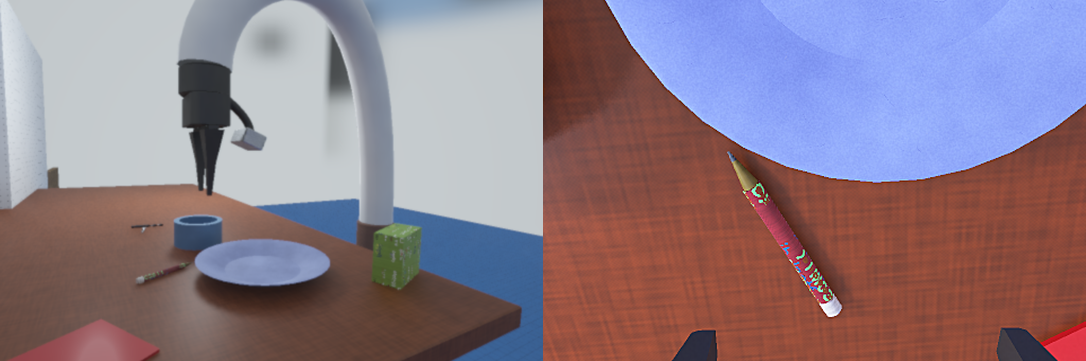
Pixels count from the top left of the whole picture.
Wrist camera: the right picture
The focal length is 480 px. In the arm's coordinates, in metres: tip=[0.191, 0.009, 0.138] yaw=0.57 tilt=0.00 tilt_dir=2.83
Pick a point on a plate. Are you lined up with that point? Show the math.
Plate: at (883, 9)
Spot straight below the gripper: (830, 137)
Offset right in the image ≈ 0.020 m
Offset up in the image ≈ 0.048 m
Image right, in the arm's axes = (cos(yaw), sin(yaw)) = (cos(0.57), sin(0.57)) = (0.842, 0.540)
Image up, in the arm's axes = (-sin(yaw), cos(yaw)) = (-0.540, 0.842)
Move = offset right * image right + offset up * image up = 0.020 * (0.842, 0.540) + 0.048 * (-0.540, 0.842) = (-0.009, 0.051) m
Goal = tip + move = (0.191, 0.009) + (-0.009, 0.051) = (0.182, 0.060) m
Distance to move = sqrt((-0.009)^2 + 0.051^2) = 0.052 m
Lined up (within 0.02 m)? 0.052 >= 0.02, so no
